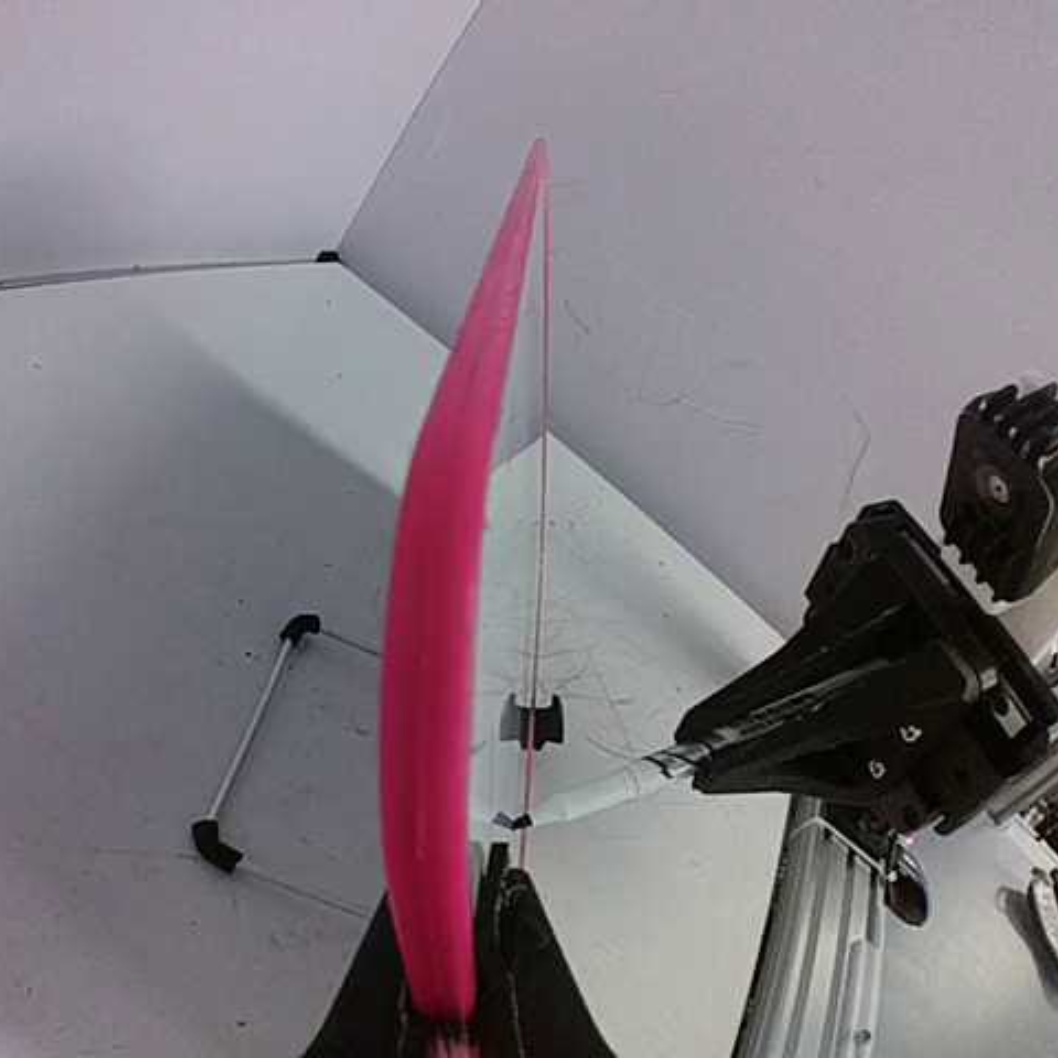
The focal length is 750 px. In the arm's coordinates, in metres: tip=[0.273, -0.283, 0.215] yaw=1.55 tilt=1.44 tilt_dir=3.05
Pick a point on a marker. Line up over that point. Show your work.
Marker: pixel (675, 761)
Spot straight below the gripper: below the image
Error right in the image ≈ 0.082 m
Error up in the image ≈ 0.074 m
Image right, in the arm's axes = (cos(yaw), sin(yaw)) = (cos(1.55), sin(1.55)) = (0.021, 1.000)
Image up, in the arm's axes = (-sin(yaw), cos(yaw)) = (-1.000, 0.021)
Move = error right · image right + error up · image up = 0.082 · (0.021, 1.000) + 0.074 · (-1.000, 0.021) = (-0.072, 0.084) m
New position = tip + move = (0.273, -0.283) + (-0.072, 0.084) = (0.201, -0.199) m
Distance to move = √((-0.072)² + 0.084²) = 0.111 m
Lined up before the move (within 0.02 m)? 0.111 ≥ 0.02, so no
